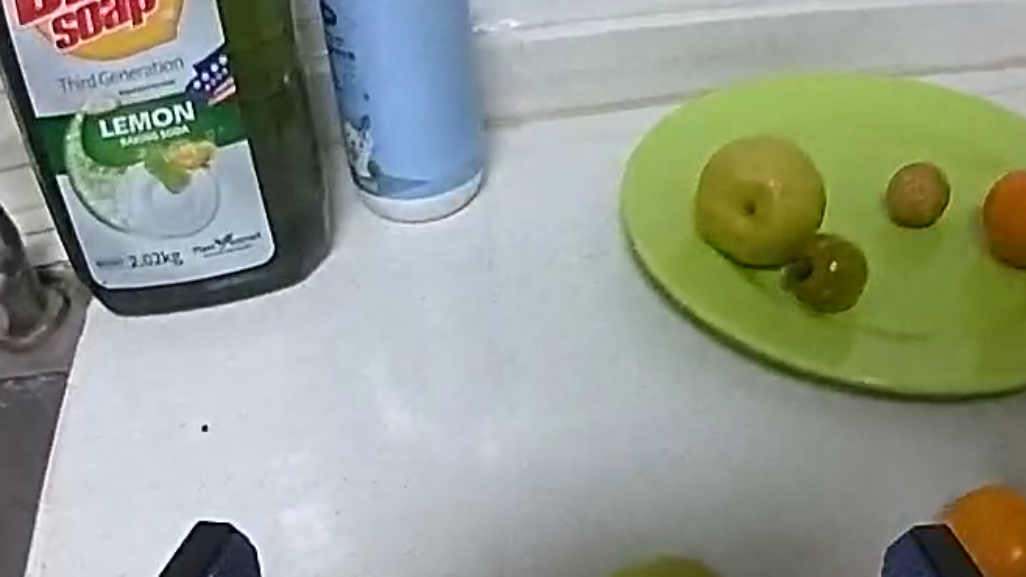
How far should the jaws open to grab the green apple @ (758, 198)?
48 mm
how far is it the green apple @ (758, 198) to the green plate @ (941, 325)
84 mm
